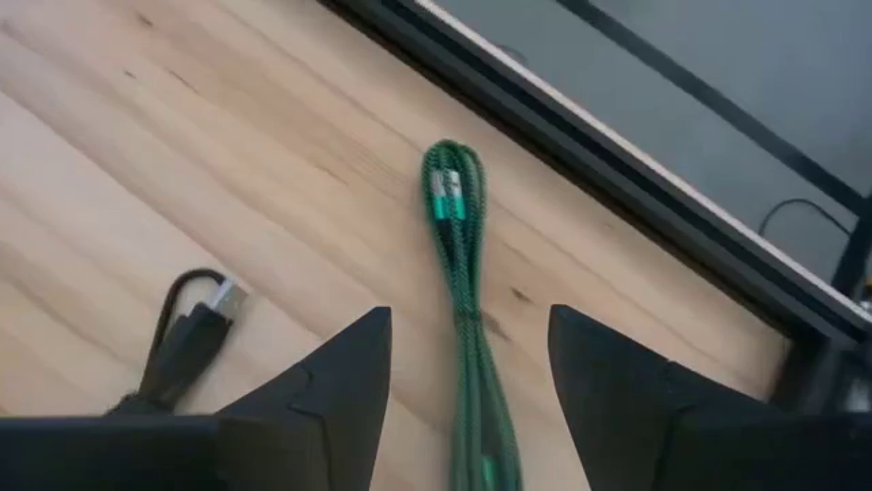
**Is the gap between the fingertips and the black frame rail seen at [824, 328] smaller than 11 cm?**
no

